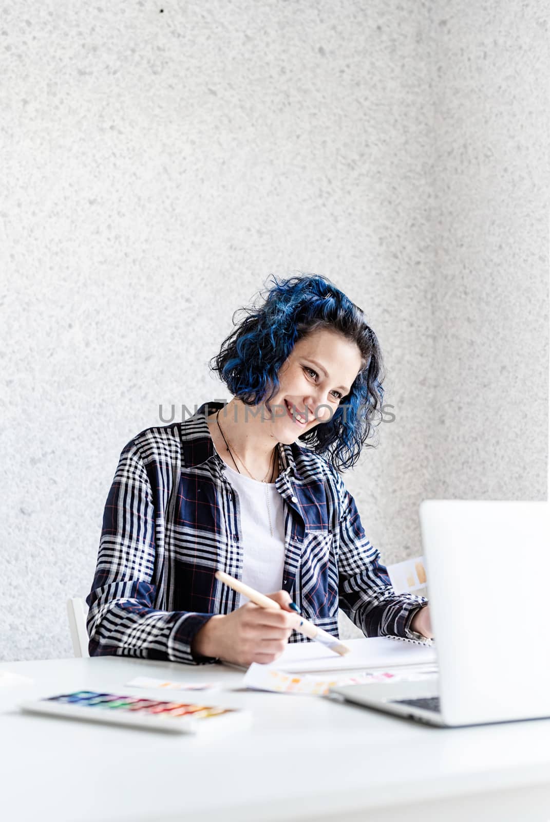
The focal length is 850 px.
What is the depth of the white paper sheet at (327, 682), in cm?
99.5
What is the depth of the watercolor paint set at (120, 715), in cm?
81.6
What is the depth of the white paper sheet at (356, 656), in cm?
114.8
